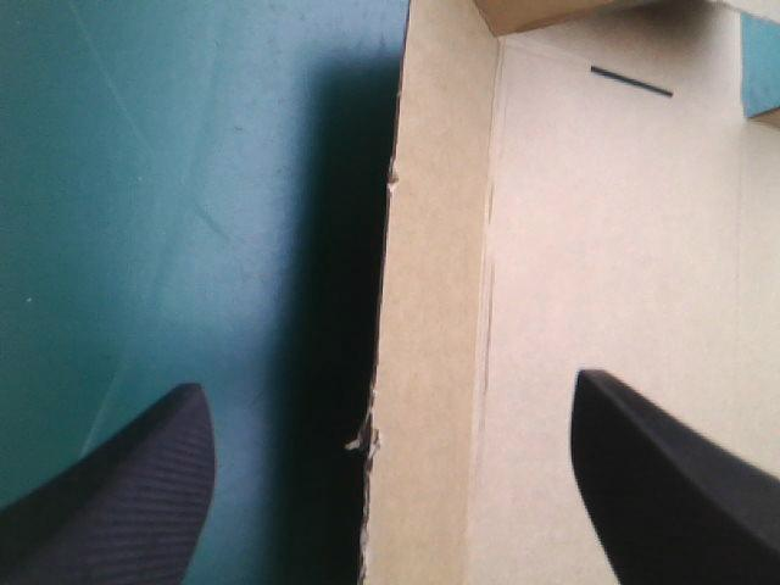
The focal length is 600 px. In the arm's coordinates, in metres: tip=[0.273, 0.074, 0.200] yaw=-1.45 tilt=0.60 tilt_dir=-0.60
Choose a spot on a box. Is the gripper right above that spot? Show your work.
Box: pixel (583, 189)
Going straight down, the gripper lands at: (254, 367)
Offset right in the picture ≈ 0.173 m
Offset up in the picture ≈ 0.082 m
Picture right, in the arm's axes = (cos(yaw), sin(yaw)) = (cos(-1.45), sin(-1.45)) = (0.121, -0.993)
Picture up, in the arm's axes = (-sin(yaw), cos(yaw)) = (0.993, 0.121)
Move = offset right · picture right + offset up · picture up = 0.173 · (0.121, -0.993) + 0.082 · (0.993, 0.121) = (0.102, -0.162) m
Goal = tip + move = (0.273, 0.074) + (0.102, -0.162) = (0.375, -0.088) m
Length of the move = √(0.102² + (-0.162)²) = 0.191 m
Lined up (within 0.02 m)? 0.191 ≥ 0.02, so no
